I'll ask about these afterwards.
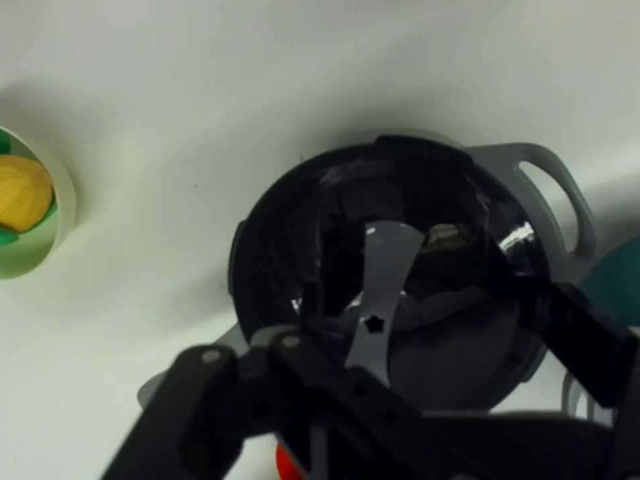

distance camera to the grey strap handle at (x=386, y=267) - 155 mm
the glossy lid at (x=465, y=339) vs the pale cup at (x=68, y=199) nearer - the glossy lid
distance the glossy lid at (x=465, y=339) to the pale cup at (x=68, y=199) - 202 mm
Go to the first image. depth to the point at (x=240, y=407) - 115 mm
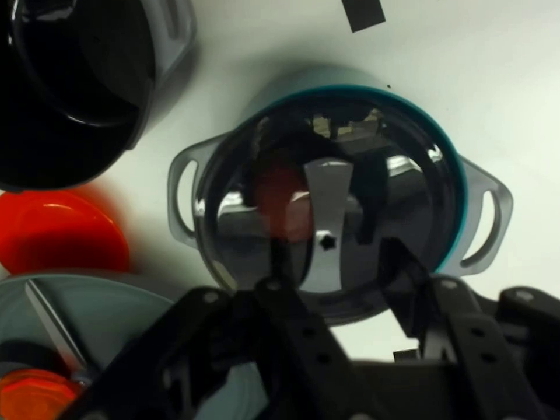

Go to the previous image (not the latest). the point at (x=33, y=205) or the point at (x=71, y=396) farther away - the point at (x=71, y=396)
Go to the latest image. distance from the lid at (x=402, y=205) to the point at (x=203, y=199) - 81 mm
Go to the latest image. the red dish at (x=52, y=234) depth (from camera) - 274 mm
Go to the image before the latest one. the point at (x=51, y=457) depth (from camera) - 325 mm
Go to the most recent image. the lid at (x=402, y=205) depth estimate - 177 mm
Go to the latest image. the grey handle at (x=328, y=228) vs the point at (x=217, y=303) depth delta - 62 mm
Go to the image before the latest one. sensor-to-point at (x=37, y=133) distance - 265 mm
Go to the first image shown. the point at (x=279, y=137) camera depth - 245 mm
